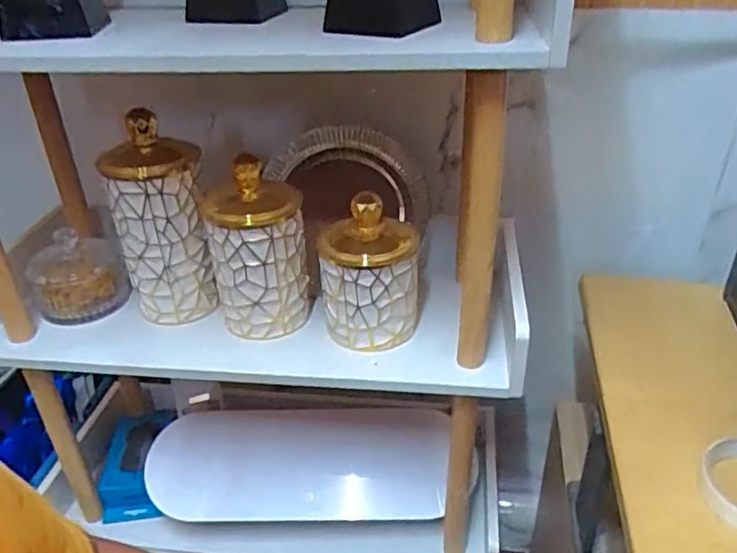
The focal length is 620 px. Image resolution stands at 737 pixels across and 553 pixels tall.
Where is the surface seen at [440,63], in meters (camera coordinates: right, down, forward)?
(0.055, -0.163, 0.476)

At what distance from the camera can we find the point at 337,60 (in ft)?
1.562

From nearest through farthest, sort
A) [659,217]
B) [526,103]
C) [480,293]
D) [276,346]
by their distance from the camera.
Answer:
[480,293], [276,346], [526,103], [659,217]

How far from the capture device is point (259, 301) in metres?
0.664

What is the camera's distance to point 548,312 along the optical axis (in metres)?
0.964

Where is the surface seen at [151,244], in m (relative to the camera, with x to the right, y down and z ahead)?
(-0.234, -0.034, 0.672)

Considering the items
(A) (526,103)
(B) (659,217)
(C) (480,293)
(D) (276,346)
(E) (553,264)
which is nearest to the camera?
(C) (480,293)

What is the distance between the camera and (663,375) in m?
0.603

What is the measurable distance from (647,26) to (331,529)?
0.731 meters

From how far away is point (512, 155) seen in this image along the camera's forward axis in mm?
887

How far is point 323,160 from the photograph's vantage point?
80.9 cm

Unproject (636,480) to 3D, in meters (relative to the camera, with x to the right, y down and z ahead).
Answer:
(0.218, 0.166, 0.504)

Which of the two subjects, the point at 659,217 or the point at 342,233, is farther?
the point at 659,217

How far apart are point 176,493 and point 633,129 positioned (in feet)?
2.501

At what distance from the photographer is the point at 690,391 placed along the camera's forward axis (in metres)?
0.587

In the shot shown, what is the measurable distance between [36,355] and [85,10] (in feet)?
1.197

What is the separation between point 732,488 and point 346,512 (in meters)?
0.451

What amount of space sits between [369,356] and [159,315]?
252 mm

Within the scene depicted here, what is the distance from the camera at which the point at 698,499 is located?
0.478m

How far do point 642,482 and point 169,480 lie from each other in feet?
1.916

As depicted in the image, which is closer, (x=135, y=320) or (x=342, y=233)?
(x=342, y=233)

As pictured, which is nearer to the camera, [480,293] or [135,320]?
[480,293]

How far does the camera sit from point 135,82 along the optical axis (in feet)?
2.822
